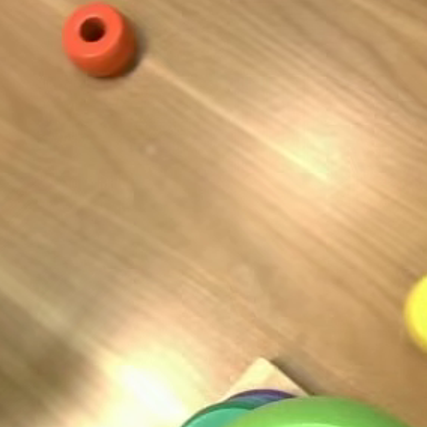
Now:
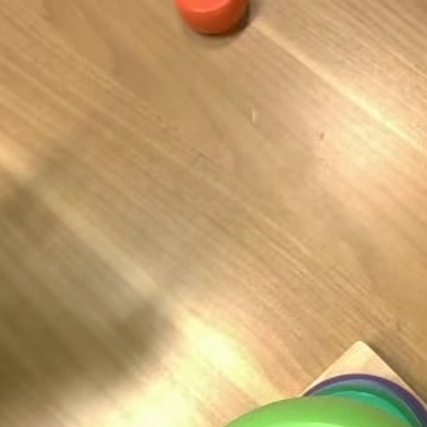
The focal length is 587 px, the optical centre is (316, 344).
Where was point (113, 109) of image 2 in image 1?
[14, 156]
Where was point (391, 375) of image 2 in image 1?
[292, 387]
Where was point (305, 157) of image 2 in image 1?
[201, 185]
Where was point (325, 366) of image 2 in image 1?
[231, 384]
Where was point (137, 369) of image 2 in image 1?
[53, 404]
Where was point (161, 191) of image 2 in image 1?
[66, 231]
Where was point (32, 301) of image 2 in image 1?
out of view
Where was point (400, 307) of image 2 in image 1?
[301, 321]
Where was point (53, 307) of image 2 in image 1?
out of view
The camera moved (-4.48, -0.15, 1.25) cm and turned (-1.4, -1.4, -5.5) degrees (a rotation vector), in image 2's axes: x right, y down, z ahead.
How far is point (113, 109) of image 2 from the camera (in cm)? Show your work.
Match in image 1: (14, 156)
Lens distortion: small
Without the rotation = (14, 156) rotated by (1.4, 1.4, 5.5) degrees = (49, 115)
Parallax in x = 49 − 113 = -64 px
Pixels from centre = 49 − 316 = -267 px
Depth = (focal length × move right − pixels from centre × move ahead) / parallax = (587 × (-4.48) − (-267) × 1.25) / (-64) = (-2629.76 − (-333.75)) / (-64) = -2296.01 / (-64) = 35.9 cm
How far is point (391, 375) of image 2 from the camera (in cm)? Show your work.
Match in image 1: (292, 387)
Lens distortion: small
Without the rotation = (292, 387) rotated by (1.4, 1.4, 5.5) degrees = (303, 371)
Parallax in x = 303 − 391 = -88 px
Pixels from centre = 303 − 316 = -13 px
Depth = (focal length × move right − pixels from centre × move ahead) / parallax = (587 × (-4.48) − (-13) × 1.25) / (-88) = (-2629.76 − (-16.25)) / (-88) = -2613.51 / (-88) = 29.7 cm
